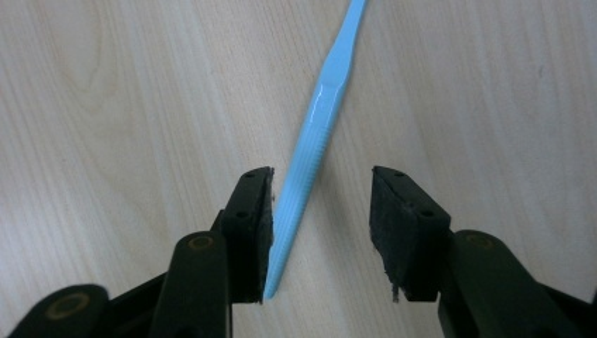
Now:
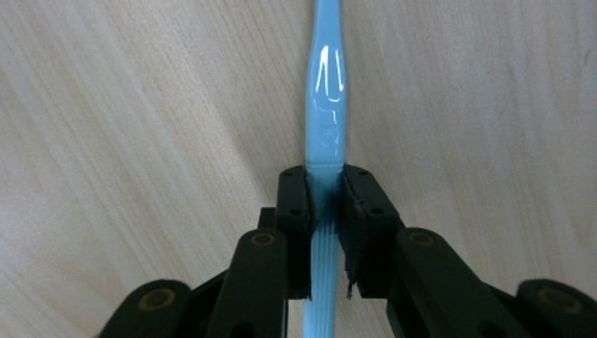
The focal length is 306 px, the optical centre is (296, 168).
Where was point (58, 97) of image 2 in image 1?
[159, 74]
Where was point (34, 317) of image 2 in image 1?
[100, 236]
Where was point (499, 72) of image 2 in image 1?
[468, 78]
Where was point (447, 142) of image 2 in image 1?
[427, 130]
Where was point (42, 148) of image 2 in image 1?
[140, 106]
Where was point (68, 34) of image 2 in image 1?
[175, 35]
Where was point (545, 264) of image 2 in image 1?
[523, 254]
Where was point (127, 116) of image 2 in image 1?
[198, 89]
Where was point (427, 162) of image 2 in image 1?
[411, 145]
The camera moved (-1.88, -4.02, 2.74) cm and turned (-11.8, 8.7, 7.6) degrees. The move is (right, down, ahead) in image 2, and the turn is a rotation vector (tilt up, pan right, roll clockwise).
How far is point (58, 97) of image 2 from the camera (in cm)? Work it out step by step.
Match in image 1: (159, 74)
Lens distortion: small
Without the rotation = (159, 74) rotated by (11.8, -8.7, -7.6) degrees = (64, 13)
Parallax in y = 13 - 97 = -84 px
Pixels from centre = 13 - 168 = -155 px
Depth = (focal length · move down - pixels from centre · move ahead) / parallax = (306 · (-4.02) - (-155) · 2.74) / (-84) = (-1230.12 - (-424.7)) / (-84) = -805.42 / (-84) = 9.6 cm
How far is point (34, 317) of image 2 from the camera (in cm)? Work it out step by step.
Match in image 1: (100, 236)
Lens distortion: small
Without the rotation = (100, 236) rotated by (11.8, -8.7, -7.6) degrees = (44, 206)
Parallax in y = 206 - 317 = -111 px
Pixels from centre = 206 - 168 = 38 px
Depth = (focal length · move down - pixels from centre · move ahead) / parallax = (306 · (-4.02) - 38 · 2.74) / (-111) = (-1230.12 - 104.12) / (-111) = -1334.24 / (-111) = 12.0 cm
